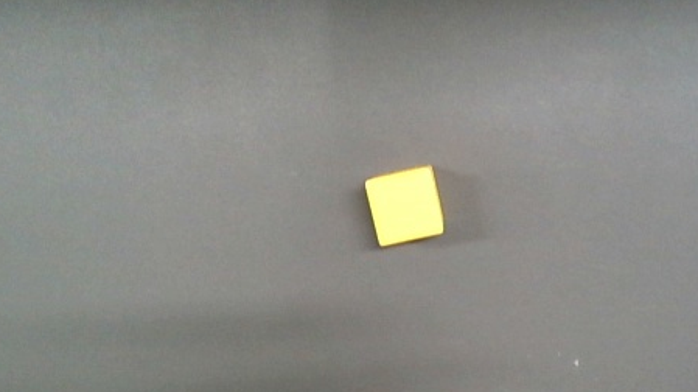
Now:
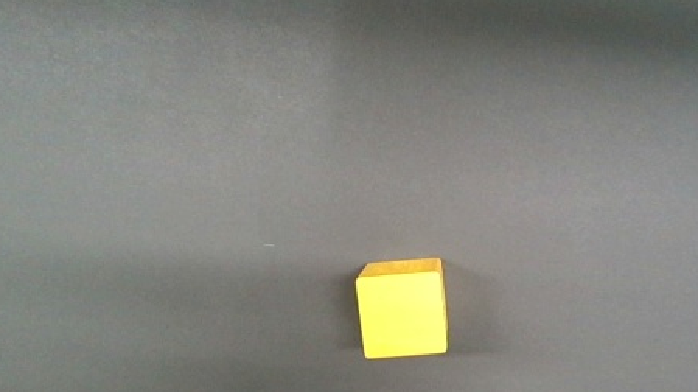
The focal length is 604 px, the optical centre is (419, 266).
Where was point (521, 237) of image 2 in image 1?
[494, 140]
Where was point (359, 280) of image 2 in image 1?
[368, 184]
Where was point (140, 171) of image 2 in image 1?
[182, 127]
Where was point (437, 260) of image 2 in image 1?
[429, 167]
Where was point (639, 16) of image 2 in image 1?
out of view
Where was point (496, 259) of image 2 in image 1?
[476, 161]
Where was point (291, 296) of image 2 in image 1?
[315, 213]
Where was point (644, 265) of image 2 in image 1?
[596, 151]
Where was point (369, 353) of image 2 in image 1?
[382, 242]
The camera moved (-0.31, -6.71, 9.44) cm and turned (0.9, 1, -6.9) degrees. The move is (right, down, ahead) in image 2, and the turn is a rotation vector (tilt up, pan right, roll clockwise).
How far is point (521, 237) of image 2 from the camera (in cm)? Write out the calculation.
In image 1: (494, 140)
Lens distortion: small
Without the rotation = (494, 140) rotated by (-0.9, -1, 6.9) degrees = (497, 159)
Shift in y = 159 − 237 = -78 px
Pixels from centre = 159 − 266 = -107 px
Depth = (focal length × move down − pixels from centre × move ahead) / shift = (604 × (-6.71) − (-107) × 9.44) / (-78) = (-4052.84 − (-1010.08)) / (-78) = -3042.76 / (-78) = 39.0 cm
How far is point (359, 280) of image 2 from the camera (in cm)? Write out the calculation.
In image 1: (368, 184)
Lens distortion: small
Without the rotation = (368, 184) rotated by (-0.9, -1, 6.9) degrees = (367, 187)
Shift in y = 187 − 280 = -93 px
Pixels from centre = 187 − 266 = -79 px
Depth = (focal length × move down − pixels from centre × move ahead) / shift = (604 × (-6.71) − (-79) × 9.44) / (-93) = (-4052.84 − (-745.76)) / (-93) = -3307.08 / (-93) = 35.6 cm
